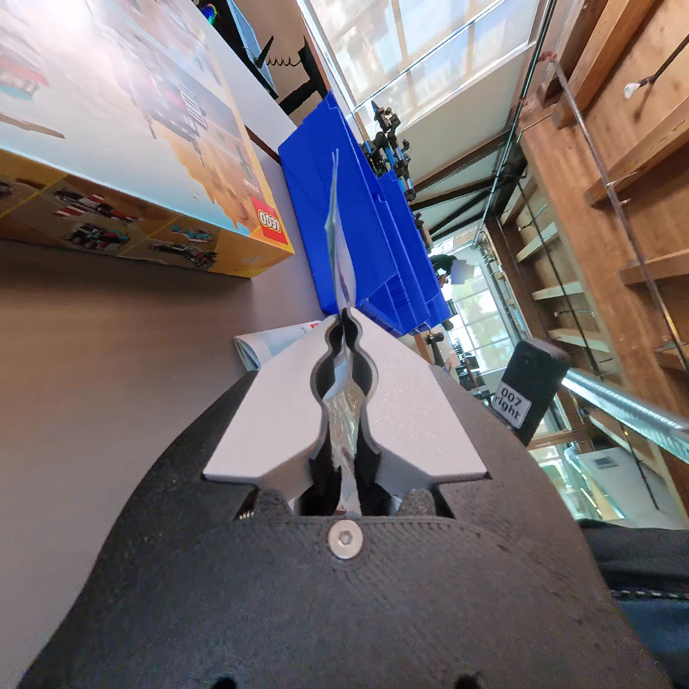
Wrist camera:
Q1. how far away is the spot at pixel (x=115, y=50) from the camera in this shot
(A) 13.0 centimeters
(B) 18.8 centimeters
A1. (A) 13.0 centimeters

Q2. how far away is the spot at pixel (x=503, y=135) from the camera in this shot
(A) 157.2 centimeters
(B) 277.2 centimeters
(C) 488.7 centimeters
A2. (C) 488.7 centimeters

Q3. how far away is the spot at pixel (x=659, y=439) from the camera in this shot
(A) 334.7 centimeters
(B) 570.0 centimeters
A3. (A) 334.7 centimeters

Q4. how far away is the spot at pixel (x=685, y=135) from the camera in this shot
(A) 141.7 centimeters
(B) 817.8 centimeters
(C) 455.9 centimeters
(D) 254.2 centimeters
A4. (D) 254.2 centimeters

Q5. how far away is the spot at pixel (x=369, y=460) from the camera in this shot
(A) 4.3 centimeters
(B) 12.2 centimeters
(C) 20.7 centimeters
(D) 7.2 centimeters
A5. (D) 7.2 centimeters

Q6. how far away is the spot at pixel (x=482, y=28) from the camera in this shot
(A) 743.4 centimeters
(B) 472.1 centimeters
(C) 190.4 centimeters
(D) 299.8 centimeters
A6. (D) 299.8 centimeters

